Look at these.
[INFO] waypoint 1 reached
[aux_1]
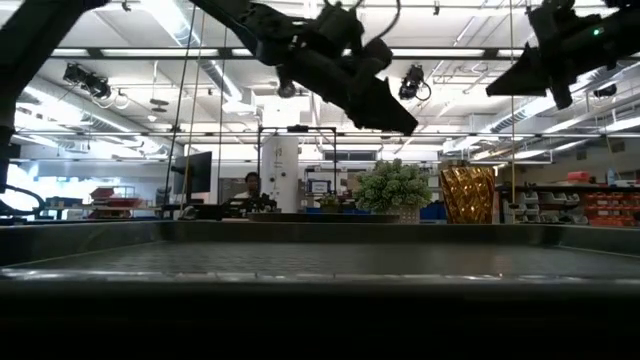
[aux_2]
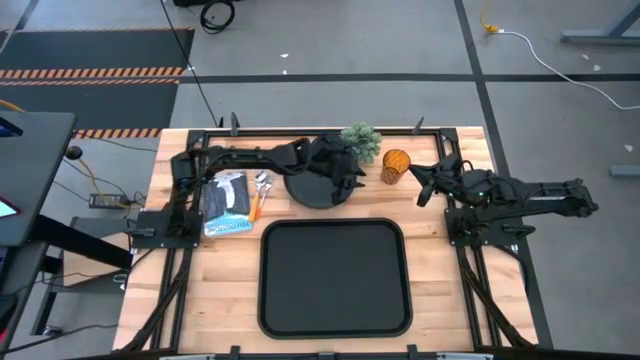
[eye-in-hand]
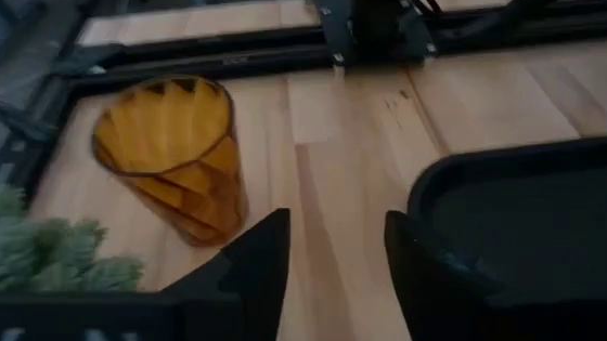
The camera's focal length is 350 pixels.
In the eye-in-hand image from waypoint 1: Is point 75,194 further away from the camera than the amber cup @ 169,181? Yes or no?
Yes

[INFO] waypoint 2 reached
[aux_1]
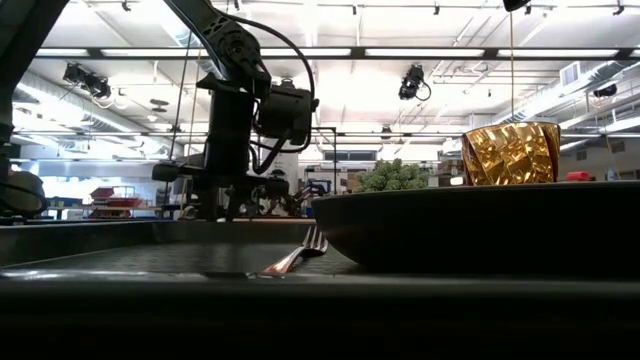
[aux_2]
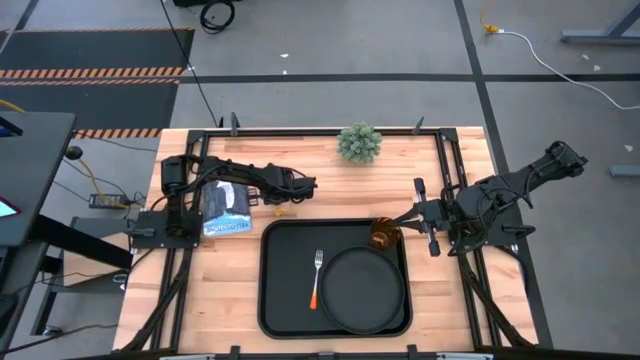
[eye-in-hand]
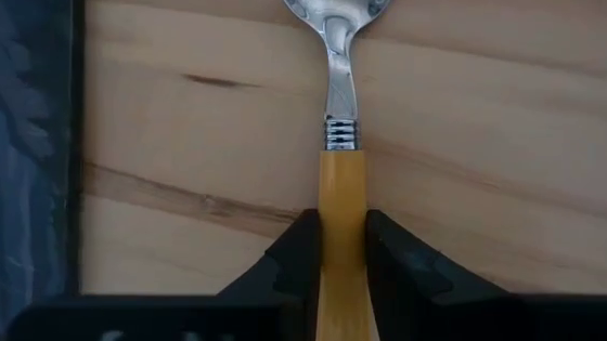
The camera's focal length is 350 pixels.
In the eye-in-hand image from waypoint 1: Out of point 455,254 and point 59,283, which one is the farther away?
Point 59,283

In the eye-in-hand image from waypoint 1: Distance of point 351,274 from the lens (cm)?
About 26.2 cm

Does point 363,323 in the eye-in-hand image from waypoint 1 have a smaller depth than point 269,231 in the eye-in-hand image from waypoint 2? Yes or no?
No

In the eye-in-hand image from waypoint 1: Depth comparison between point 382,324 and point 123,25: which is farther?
Point 123,25

